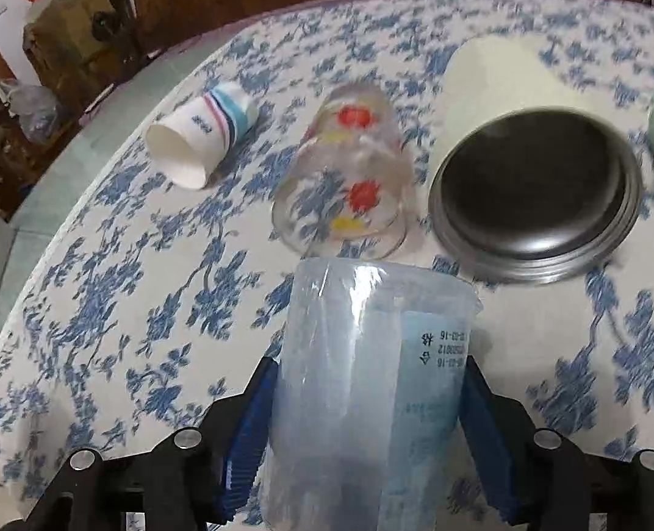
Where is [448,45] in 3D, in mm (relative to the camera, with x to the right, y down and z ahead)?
(120, -232, 330)

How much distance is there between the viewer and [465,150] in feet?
0.413

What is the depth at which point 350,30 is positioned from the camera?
433mm

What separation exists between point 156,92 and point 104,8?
1478 millimetres

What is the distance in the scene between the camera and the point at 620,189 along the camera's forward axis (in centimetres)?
12.0

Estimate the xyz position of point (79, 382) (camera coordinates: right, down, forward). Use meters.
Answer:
(-0.185, 0.084, 0.223)

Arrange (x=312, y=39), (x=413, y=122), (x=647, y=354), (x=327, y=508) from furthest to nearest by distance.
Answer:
1. (x=312, y=39)
2. (x=413, y=122)
3. (x=647, y=354)
4. (x=327, y=508)

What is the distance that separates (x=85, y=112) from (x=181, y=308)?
1.563m

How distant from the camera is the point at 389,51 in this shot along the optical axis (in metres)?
0.353

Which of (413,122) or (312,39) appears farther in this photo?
(312,39)

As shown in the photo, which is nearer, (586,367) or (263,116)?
(586,367)

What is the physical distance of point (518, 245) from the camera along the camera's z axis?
0.161 m

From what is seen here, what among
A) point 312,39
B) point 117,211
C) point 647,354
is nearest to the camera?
point 647,354

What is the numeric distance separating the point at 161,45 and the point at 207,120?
1719 millimetres

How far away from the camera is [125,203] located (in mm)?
342

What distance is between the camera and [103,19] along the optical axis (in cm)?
121.9

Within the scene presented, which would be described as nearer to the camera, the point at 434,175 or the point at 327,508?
the point at 327,508

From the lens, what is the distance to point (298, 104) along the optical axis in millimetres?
333

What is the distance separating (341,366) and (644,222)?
0.186m

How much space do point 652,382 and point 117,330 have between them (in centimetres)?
31.6

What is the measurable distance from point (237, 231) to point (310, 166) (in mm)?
102

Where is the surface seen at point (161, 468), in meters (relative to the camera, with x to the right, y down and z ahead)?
(-0.037, 0.043, 0.067)

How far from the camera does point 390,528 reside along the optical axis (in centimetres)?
8.3
